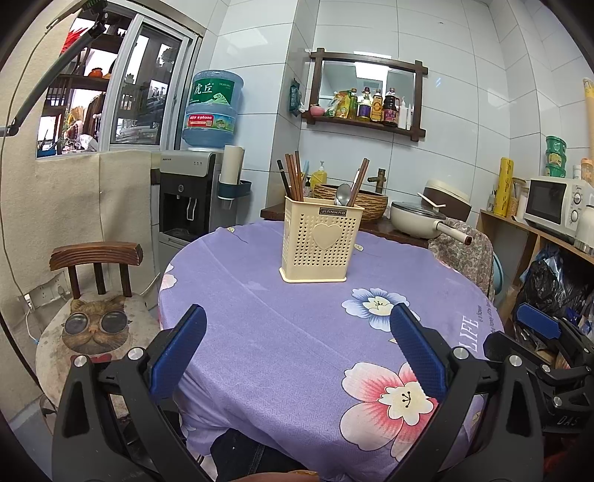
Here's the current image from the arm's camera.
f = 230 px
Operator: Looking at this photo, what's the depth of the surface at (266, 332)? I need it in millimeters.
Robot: 282 mm.
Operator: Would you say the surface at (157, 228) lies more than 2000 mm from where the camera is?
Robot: No.
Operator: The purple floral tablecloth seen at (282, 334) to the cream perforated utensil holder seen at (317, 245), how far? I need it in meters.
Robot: 0.184 m.
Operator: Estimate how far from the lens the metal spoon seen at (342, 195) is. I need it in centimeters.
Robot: 46.3 cm.
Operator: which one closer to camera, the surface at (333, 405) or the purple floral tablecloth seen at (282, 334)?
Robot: The surface at (333, 405).
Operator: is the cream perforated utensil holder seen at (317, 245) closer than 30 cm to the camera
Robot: No.
